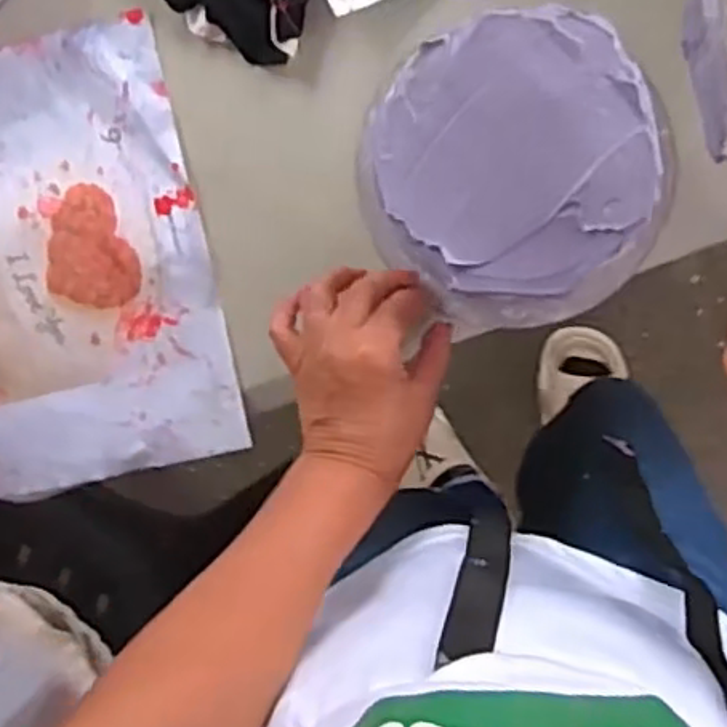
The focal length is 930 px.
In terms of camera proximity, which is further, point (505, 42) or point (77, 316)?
point (77, 316)

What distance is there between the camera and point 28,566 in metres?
1.071

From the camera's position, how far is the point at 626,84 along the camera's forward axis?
0.498m

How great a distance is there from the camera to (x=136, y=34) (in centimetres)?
62.0

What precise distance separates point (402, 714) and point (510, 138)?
1.034 ft

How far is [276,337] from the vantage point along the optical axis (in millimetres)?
577

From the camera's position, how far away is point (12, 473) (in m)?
0.655

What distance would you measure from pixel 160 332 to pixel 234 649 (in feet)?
0.876

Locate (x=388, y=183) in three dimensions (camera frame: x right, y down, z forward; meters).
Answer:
(0.014, -0.102, 0.521)

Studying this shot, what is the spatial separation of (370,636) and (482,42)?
32.1cm

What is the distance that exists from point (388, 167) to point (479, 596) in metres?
0.238

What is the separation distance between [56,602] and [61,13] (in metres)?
0.677

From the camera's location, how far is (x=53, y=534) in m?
1.075

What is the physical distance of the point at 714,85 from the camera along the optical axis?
0.428 m

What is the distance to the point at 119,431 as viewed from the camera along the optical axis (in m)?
0.643

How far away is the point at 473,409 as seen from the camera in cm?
138.7

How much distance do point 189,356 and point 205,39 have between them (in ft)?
0.692

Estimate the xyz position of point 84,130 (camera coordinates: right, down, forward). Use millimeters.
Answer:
(-188, -157, 626)

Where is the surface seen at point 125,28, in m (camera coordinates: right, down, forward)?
(-0.159, -0.225, 0.621)
